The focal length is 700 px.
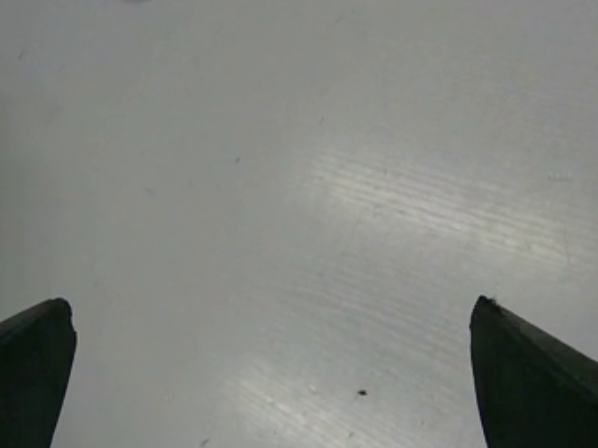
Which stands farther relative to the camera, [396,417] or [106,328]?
[106,328]

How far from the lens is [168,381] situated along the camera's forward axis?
0.448m

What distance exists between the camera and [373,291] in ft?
1.268

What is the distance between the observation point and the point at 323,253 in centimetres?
40.8

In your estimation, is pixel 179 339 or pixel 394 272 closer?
pixel 394 272

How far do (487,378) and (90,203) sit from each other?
1.434 feet

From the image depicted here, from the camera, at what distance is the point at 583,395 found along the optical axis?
0.303 feet

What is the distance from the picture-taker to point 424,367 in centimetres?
36.2

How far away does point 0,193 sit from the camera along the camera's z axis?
585mm

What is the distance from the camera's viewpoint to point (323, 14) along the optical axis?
0.446 m

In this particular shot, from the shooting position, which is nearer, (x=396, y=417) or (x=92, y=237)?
(x=396, y=417)

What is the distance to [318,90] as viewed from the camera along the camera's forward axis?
1.427ft

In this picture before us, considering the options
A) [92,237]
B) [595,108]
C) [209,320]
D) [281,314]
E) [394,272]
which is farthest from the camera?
[92,237]

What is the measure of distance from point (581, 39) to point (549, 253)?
0.112 meters

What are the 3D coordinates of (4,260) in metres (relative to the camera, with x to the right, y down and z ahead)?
(-0.242, 0.030, 0.563)

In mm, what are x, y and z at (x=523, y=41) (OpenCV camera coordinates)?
(120, -98, 372)

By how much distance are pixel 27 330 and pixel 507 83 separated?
309 mm

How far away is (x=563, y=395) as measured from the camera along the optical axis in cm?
9.7

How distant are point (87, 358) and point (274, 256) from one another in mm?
169

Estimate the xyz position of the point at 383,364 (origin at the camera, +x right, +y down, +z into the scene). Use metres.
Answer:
(0.046, 0.076, 0.374)

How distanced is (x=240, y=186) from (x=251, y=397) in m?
0.134

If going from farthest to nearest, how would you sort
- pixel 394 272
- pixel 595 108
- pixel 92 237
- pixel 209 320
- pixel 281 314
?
pixel 92 237, pixel 209 320, pixel 281 314, pixel 394 272, pixel 595 108

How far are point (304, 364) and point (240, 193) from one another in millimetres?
120
